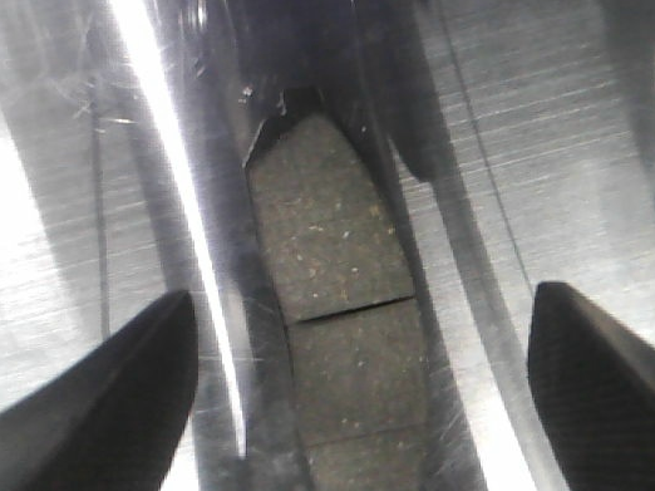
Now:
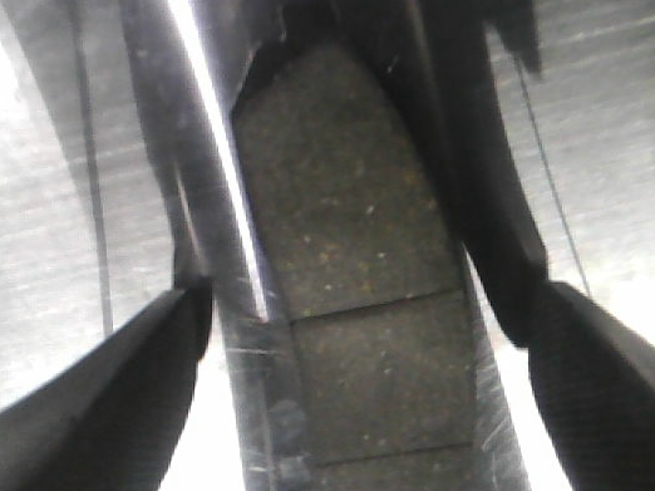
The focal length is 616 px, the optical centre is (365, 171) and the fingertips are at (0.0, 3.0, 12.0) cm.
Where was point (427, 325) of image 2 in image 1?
[390, 325]
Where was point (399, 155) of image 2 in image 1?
[367, 193]
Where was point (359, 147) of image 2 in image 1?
[337, 188]
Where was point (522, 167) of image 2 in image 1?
[476, 202]
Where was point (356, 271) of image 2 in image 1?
[336, 283]
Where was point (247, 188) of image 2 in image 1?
[255, 219]
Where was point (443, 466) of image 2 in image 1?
[405, 444]
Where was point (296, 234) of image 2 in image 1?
[292, 254]
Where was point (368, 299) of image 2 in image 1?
[345, 305]
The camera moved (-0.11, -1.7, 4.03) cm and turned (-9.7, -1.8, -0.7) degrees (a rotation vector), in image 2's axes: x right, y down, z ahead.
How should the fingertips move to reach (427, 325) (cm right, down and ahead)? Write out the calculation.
Same point in image 1: (390, 325)
Lens distortion: small
Without the rotation = (390, 325) rotated by (9.7, 1.8, 0.7) degrees = (407, 218)
Disparity in y = 218 - 325 = -107 px
Pixels from centre = 218 - 171 = 47 px
Depth = (focal length × move down - pixels from centre × move ahead) / disparity = (616 × (-1.7) - 47 × 4.03) / (-107) = (-1047.2 - 189.41) / (-107) = -1236.61 / (-107) = 11.6 cm
Right of the camera = (x - centre x) × depth / focal length = (427 - 365) × 11.6 / 616 = 1.2 cm
Down from the camera = (y - centre y) × depth / focal length = (325 - 171) × 11.6 / 616 = 2.9 cm
Offset = (right, down, depth) - fingertips = (1.2, 2.9, 11.6) - (0.0, 3.0, 12.0) = (1.2, -0.1, -0.4) cm
Would the fingertips close on that exact spot? yes
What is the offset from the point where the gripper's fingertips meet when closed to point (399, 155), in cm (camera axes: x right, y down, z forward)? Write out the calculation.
Same point in image 1: (367, 193)
Lens distortion: small
Without the rotation = (367, 193) rotated by (9.7, 1.8, 0.7) degrees = (387, 88)
Disparity in y = 88 - 155 = -67 px
Pixels from centre = 88 - 171 = -83 px
Depth = (focal length × move down - pixels from centre × move ahead) / disparity = (616 × (-1.7) - (-83) × 4.03) / (-67) = (-1047.2 - (-334.49)) / (-67) = -712.71 / (-67) = 10.6 cm
Right of the camera = (x - centre x) × depth / focal length = (399 - 365) × 10.6 / 616 = 0.6 cm
Down from the camera = (y - centre y) × depth / focal length = (155 - 171) × 10.6 / 616 = -0.3 cm
Offset = (right, down, depth) - fingertips = (0.6, -0.3, 10.6) - (0.0, 3.0, 12.0) = (0.6, -3.3, -1.4) cm
Would the fingertips close on that exact spot? no
